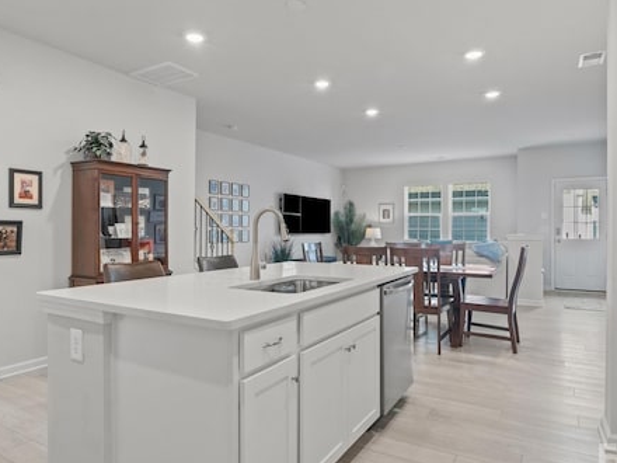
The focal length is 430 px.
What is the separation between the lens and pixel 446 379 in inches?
132

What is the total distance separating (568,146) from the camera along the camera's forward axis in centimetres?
773

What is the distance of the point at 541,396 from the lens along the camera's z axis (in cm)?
304

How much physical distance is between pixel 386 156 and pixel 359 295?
705 cm

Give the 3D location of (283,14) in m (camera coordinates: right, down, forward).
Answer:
(-0.18, -1.54, 3.05)

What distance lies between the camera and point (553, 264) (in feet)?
26.2

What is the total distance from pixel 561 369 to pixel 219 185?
513cm

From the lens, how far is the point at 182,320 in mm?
1397

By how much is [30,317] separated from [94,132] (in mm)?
1656

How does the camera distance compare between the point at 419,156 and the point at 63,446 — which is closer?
the point at 63,446

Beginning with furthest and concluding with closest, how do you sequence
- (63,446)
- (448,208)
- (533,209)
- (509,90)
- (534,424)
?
(448,208), (533,209), (509,90), (534,424), (63,446)

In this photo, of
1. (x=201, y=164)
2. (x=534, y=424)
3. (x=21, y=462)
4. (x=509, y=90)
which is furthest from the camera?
(x=201, y=164)

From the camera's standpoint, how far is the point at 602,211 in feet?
25.1

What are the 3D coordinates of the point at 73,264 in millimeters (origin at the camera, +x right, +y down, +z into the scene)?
(-2050, 286, 3699)

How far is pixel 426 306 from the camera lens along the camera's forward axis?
13.7ft

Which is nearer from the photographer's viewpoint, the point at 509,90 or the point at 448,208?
the point at 509,90

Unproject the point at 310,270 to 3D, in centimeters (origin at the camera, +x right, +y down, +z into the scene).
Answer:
(1, 25, 285)

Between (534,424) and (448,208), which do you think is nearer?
(534,424)

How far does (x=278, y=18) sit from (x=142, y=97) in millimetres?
1934

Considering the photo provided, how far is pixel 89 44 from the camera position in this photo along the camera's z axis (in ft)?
11.4

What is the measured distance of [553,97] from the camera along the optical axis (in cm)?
497

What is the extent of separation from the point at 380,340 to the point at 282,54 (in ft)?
8.44

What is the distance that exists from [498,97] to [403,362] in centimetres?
355
